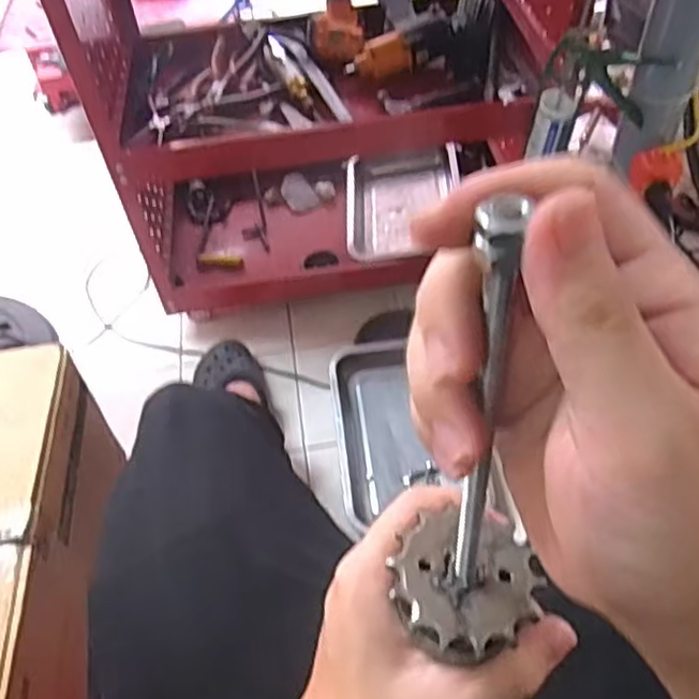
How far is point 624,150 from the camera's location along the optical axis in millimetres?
964

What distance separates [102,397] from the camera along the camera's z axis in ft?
3.932

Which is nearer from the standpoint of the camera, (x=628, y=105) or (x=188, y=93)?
(x=628, y=105)

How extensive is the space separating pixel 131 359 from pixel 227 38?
59.7 centimetres

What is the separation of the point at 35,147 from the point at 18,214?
0.276 m

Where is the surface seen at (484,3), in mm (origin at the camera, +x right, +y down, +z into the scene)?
(235, -605, 1185)

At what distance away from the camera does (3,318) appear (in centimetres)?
132.4

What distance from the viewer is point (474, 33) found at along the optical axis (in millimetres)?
1142

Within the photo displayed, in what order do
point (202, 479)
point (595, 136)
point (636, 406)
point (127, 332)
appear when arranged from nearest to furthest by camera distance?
point (636, 406)
point (202, 479)
point (127, 332)
point (595, 136)

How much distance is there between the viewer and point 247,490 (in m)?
0.512

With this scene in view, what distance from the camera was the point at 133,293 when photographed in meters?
1.395

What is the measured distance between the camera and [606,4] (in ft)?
4.380

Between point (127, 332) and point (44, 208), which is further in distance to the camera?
point (44, 208)

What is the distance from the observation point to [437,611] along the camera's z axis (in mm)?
263

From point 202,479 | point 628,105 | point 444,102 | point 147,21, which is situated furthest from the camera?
point 147,21

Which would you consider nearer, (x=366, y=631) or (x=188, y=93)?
(x=366, y=631)

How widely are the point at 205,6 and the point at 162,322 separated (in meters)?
0.966

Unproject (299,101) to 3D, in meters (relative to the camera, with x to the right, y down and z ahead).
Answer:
(-0.080, -0.397, 1.086)

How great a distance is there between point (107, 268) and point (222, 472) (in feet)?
3.386

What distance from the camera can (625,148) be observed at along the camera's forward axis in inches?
38.07

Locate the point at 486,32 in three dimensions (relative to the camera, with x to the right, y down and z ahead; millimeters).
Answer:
(229, -531, 1139)

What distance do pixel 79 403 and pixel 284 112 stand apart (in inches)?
23.68

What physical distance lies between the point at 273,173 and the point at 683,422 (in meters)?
1.359
